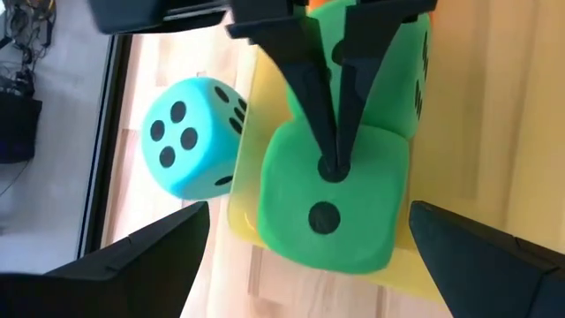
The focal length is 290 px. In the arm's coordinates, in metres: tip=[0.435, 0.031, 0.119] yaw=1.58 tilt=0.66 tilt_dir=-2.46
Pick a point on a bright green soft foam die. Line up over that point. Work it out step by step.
Bright green soft foam die: pixel (327, 221)
Where the gripper would land: (340, 209)
Gap right in the image ≈ -0.007 m
Gap up in the image ≈ -0.006 m
Image right, in the arm's axes = (cos(yaw), sin(yaw)) = (cos(1.58), sin(1.58)) = (-0.009, 1.000)
Image up, in the arm's axes = (-sin(yaw), cos(yaw)) = (-1.000, -0.009)
Move = gap right · image right + gap up · image up = -0.007 · (-0.009, 1.000) + (-0.006) · (-1.000, -0.009) = (0.006, -0.007) m
New position = tip + move = (0.435, 0.031) + (0.006, -0.007) = (0.441, 0.024) m
Length of the move = √(0.006² + (-0.007)²) = 0.009 m
Lined up before the move (within 0.02 m)? 0.009 < 0.02, so yes
